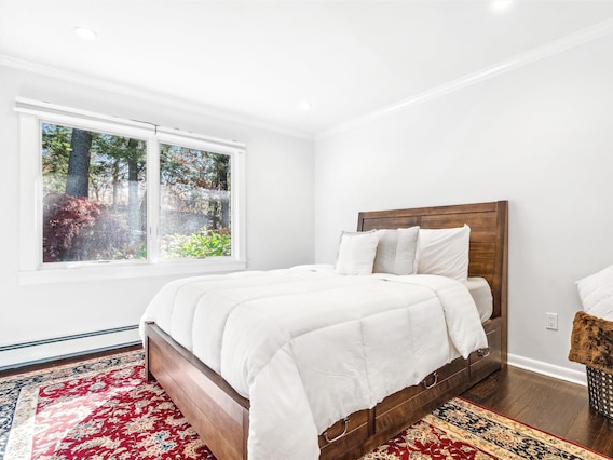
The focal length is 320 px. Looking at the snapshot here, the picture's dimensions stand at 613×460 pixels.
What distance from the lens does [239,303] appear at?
158 cm

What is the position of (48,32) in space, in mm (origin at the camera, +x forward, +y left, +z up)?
(2356, 1824, 1394)

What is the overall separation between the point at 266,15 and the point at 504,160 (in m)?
2.17

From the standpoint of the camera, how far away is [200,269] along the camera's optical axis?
365cm

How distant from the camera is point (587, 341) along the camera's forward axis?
70.2 inches

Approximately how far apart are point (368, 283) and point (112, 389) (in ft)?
6.21

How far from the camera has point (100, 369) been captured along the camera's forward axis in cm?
260

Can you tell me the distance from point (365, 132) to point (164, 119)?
88.9 inches

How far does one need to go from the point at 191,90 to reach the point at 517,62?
2.92 meters

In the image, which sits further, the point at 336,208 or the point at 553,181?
the point at 336,208

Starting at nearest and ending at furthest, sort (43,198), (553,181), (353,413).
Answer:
(353,413), (553,181), (43,198)

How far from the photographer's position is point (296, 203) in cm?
449

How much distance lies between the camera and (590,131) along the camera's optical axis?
7.28 ft

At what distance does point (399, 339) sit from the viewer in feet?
5.42

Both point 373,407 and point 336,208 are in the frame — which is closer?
point 373,407

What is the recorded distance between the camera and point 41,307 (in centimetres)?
280

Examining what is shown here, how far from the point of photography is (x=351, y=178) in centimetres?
411

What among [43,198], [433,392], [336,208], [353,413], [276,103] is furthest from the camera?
[336,208]

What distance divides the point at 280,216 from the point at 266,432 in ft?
10.9

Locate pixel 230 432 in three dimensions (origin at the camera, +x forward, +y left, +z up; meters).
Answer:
(1.34, 0.31, -0.83)

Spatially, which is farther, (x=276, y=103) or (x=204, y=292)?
(x=276, y=103)

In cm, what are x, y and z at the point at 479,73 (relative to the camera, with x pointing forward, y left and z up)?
(279, -153, 137)

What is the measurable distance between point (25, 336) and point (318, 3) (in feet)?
11.1
